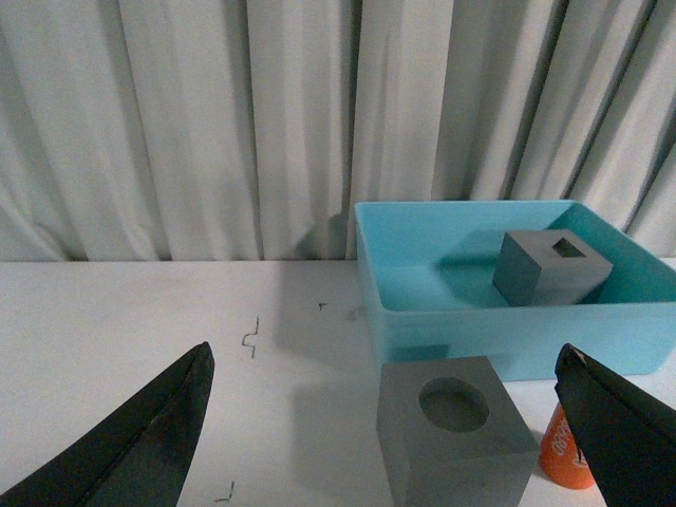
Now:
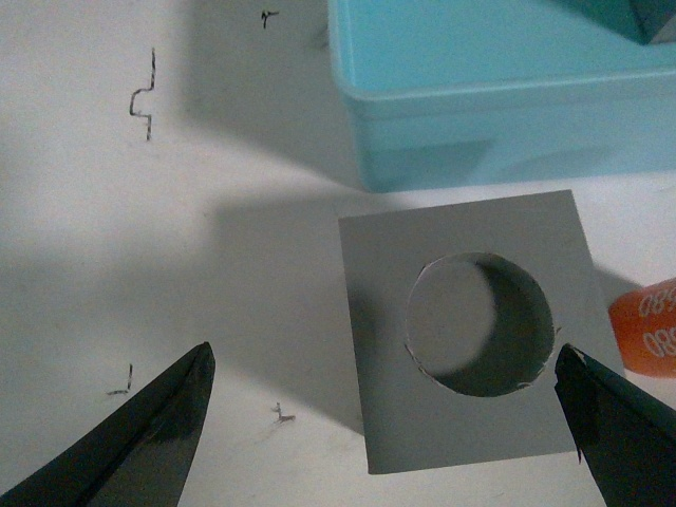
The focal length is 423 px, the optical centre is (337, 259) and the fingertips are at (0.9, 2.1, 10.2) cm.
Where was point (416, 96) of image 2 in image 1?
[414, 314]
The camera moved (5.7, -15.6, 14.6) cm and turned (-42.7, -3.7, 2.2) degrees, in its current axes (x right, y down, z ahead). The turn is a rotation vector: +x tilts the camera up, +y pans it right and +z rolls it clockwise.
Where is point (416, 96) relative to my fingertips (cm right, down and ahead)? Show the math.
In image 1: (414, 314)
Lens distortion: small
With the camera's turn undone = (414, 314) rotated by (42.7, 3.7, -2.2) degrees = (460, -48)
Disparity in y = -48 - 96 = -144 px
Pixels from centre = -48 - 259 = -307 px
Depth = (focal length * move down - pixels from centre * move ahead) / disparity = (423 * (-15.6) - (-307) * 14.6) / (-144) = (-6598.8 - (-4482.2)) / (-144) = -2116.6 / (-144) = 14.7 cm
Right of the camera = (x - centre x) * depth / focal length = (416 - 337) * 14.7 / 423 = 2.7 cm
Down from the camera = (y - centre y) * depth / focal length = (96 - 259) * 14.7 / 423 = -5.7 cm
Offset = (right, down, depth) - fingertips = (2.7, -5.7, 14.7) - (0.9, 2.1, 10.2) = (1.8, -7.8, 4.5) cm
Would the fingertips close on that exact spot? no
